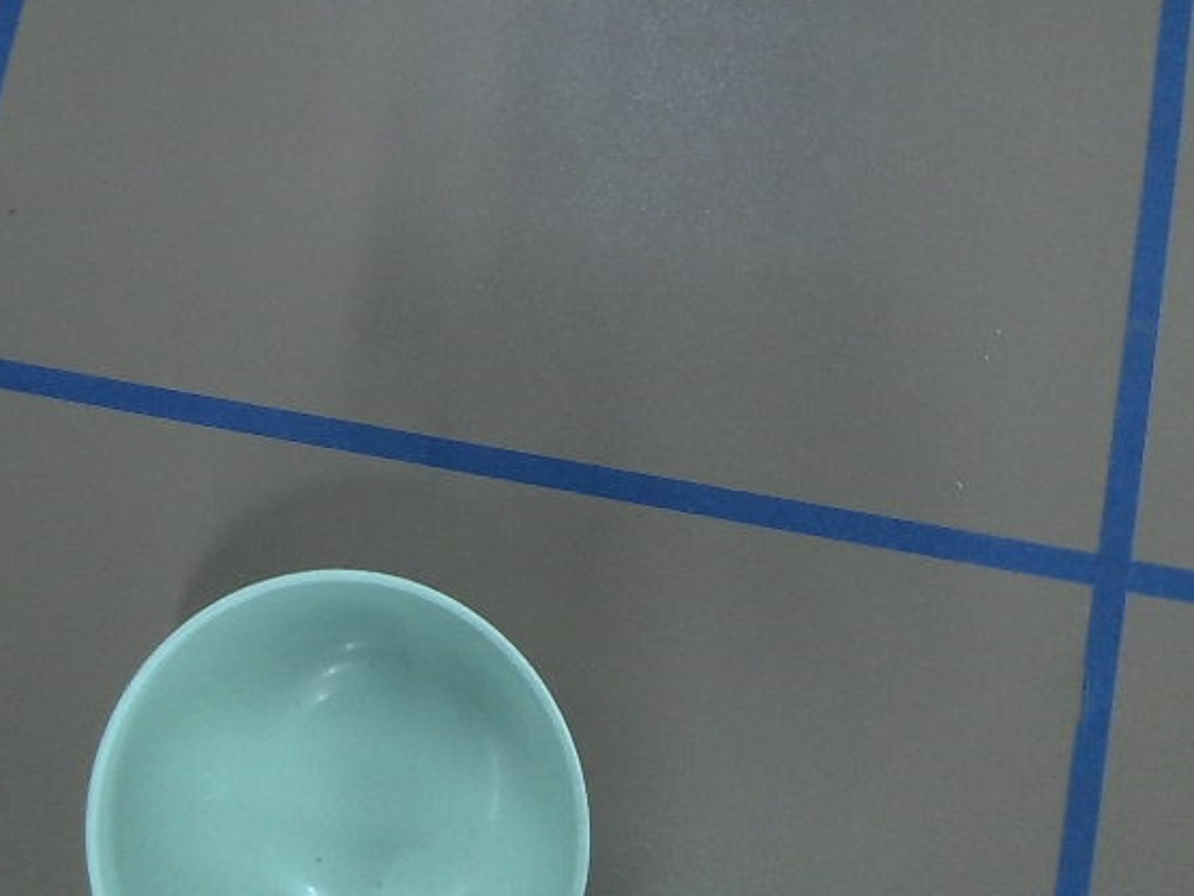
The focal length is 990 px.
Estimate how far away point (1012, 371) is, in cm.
31.5
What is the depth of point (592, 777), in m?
0.31
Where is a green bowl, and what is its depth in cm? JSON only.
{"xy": [333, 734], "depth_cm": 30.9}
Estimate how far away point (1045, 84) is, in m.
0.32
